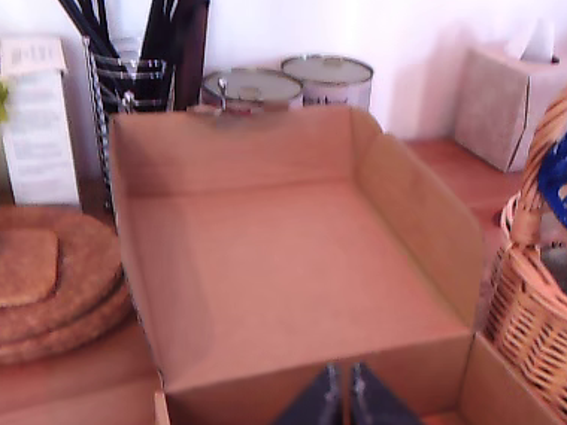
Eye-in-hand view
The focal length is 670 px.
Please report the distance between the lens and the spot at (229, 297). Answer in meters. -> 0.428 m
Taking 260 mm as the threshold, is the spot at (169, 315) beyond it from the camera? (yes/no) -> yes
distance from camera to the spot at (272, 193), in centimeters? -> 55.1 cm
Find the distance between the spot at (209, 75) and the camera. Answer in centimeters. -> 68.4 cm
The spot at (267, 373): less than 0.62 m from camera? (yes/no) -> yes
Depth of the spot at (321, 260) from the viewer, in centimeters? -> 46.7 cm
